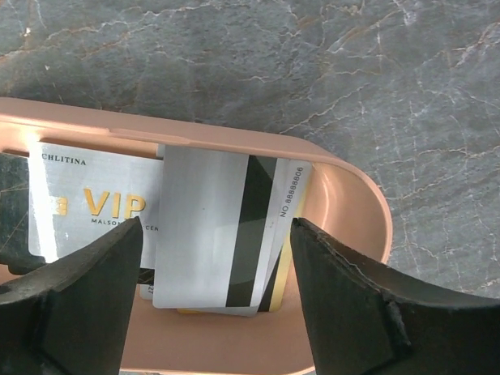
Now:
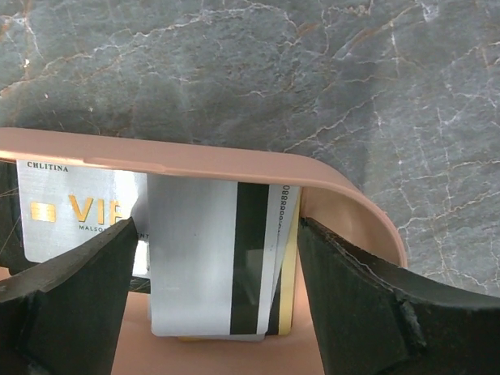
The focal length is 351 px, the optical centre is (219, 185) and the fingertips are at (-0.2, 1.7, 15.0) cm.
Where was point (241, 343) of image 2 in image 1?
[235, 317]
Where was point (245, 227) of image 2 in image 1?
[251, 203]
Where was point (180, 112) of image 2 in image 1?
[184, 93]
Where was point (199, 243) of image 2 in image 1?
[206, 217]
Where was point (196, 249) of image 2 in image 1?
[203, 222]
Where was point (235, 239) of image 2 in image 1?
[240, 215]
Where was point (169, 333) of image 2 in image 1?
[169, 306]
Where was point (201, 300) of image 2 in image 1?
[202, 273]
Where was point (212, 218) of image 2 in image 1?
[221, 193]
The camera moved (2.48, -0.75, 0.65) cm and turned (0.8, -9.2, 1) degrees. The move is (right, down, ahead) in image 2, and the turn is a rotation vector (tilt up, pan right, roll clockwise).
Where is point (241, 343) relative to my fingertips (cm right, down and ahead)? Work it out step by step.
Same point in image 1: (235, 317)
Lens distortion: small
Corrected for the turn = (235, 317) rotated by (-0.8, 9.2, -1) degrees = (295, 325)
Parallax in x = 295 − 241 = 54 px
Pixels from centre = 295 − 219 = 76 px
Depth = (focal length × move right − pixels from centre × move ahead) ÷ parallax = (351 × 2.48 − 76 × 0.65) ÷ 54 = (870.48 − 49.4) ÷ 54 = 821.08 ÷ 54 = 15.2 cm
Right of the camera = (x − centre x) × depth ÷ focal length = (241 − 219) × 15.2 ÷ 351 = 1.0 cm
Down from the camera = (y − centre y) × depth ÷ focal length = (343 − 185) × 15.2 ÷ 351 = 6.8 cm
From the fingertips = (right, down, depth) − fingertips = (1.0, 6.8, 15.2) − (-0.2, 1.7, 15.0) = (1.2, 5.1, 0.2) cm
Is that point where the fingertips would close? no
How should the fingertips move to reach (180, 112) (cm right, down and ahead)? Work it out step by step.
Same point in image 1: (184, 93)
Lens distortion: small
Corrected for the turn = (184, 93) rotated by (-0.8, 9.2, -1) degrees = (239, 99)
Parallax in x = 239 − 180 = 59 px
Pixels from centre = 239 − 219 = 20 px
Depth = (focal length × move right − pixels from centre × move ahead) ÷ parallax = (351 × 2.48 − 20 × 0.65) ÷ 59 = (870.48 − 13) ÷ 59 = 857.48 ÷ 59 = 14.5 cm
Right of the camera = (x − centre x) × depth ÷ focal length = (180 − 219) × 14.5 ÷ 351 = -1.6 cm
Down from the camera = (y − centre y) × depth ÷ focal length = (112 − 185) × 14.5 ÷ 351 = -3.0 cm
From the fingertips = (right, down, depth) − fingertips = (-1.6, -3.0, 14.5) − (-0.2, 1.7, 15.0) = (-1.4, -4.7, -0.5) cm
Is that point where the fingertips would close? no
